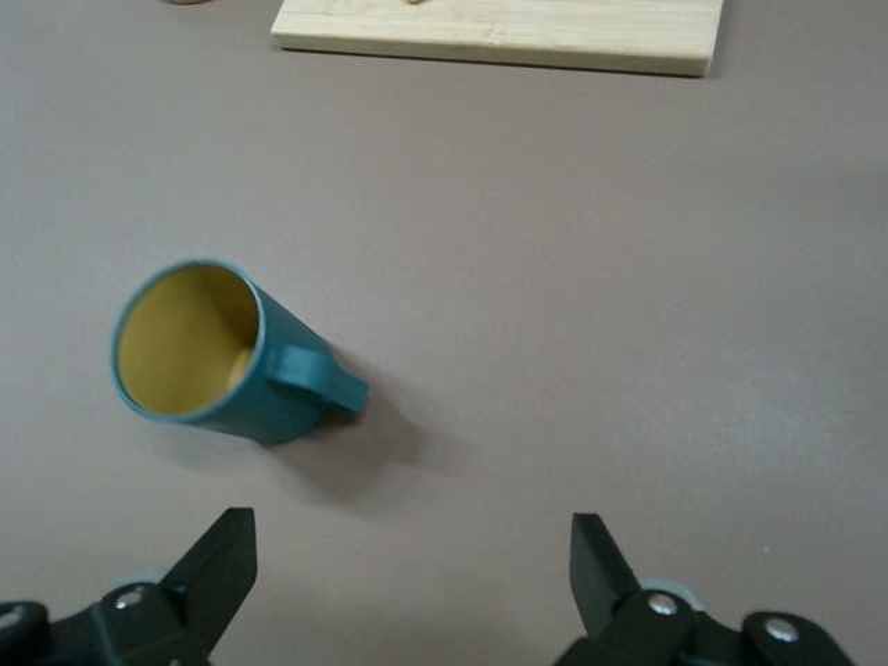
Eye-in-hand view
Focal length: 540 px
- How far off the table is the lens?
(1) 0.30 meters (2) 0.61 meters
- (1) 0.30 meters
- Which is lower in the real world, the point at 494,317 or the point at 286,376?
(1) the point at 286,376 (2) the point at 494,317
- (2) the point at 494,317
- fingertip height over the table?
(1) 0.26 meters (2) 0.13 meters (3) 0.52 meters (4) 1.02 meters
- (2) 0.13 meters
